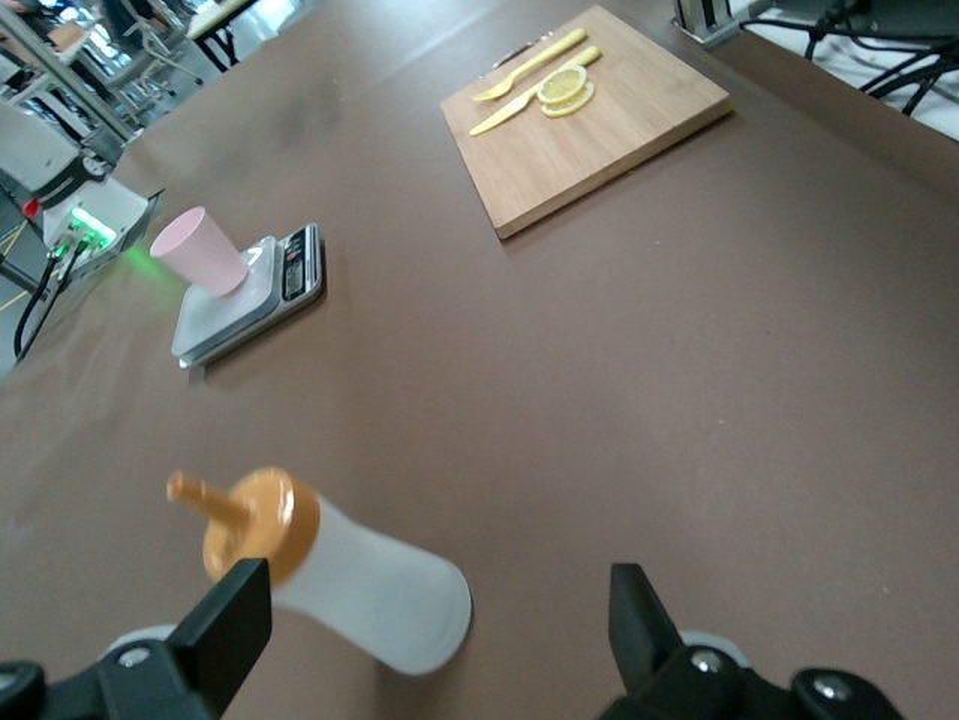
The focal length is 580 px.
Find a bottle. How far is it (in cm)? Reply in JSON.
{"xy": [394, 599], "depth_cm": 31.0}
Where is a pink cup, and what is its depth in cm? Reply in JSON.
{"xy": [191, 243], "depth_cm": 62.4}
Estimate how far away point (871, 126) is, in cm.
43.5
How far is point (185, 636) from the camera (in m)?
0.114
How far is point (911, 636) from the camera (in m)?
0.255
